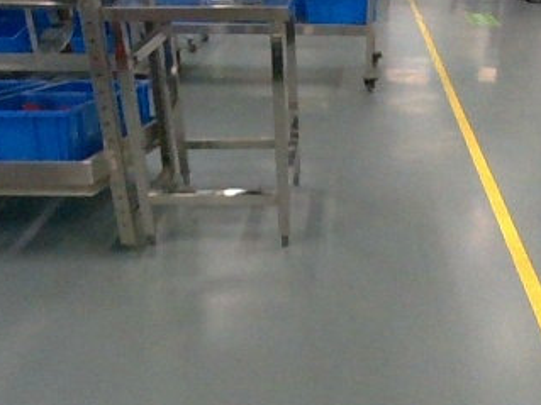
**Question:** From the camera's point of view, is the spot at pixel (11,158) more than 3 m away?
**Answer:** No

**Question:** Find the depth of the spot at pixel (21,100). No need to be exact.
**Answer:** 2.6 m

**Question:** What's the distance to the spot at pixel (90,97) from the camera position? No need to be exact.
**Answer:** 2.5 m

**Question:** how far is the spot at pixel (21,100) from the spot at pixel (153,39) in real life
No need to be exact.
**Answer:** 0.5 m

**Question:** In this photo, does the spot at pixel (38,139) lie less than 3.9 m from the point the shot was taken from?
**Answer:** Yes

